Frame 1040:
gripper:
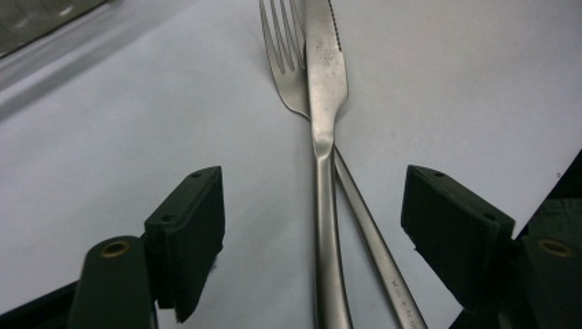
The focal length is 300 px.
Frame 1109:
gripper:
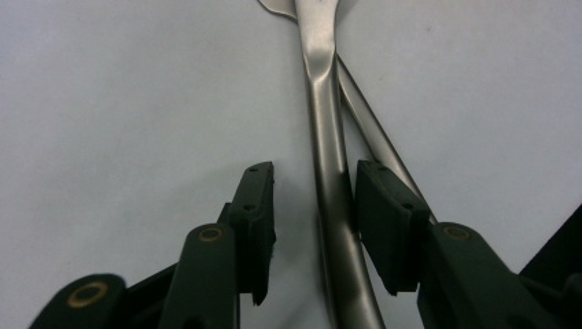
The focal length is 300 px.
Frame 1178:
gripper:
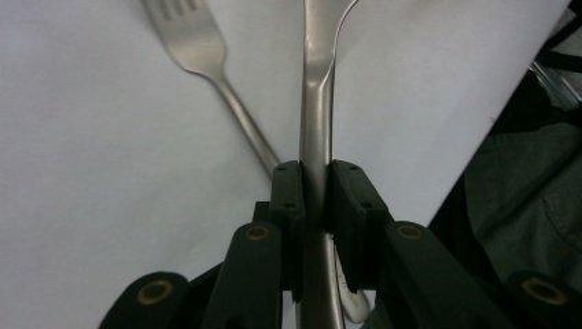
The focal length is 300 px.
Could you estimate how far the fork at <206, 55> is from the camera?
12.6cm
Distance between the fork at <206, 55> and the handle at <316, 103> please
6.3cm
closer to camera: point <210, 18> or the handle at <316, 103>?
the handle at <316, 103>
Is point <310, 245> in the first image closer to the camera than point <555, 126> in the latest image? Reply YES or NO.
YES
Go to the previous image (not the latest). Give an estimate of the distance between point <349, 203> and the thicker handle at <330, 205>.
0.6cm
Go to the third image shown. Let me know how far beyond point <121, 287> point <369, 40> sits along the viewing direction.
3.8cm
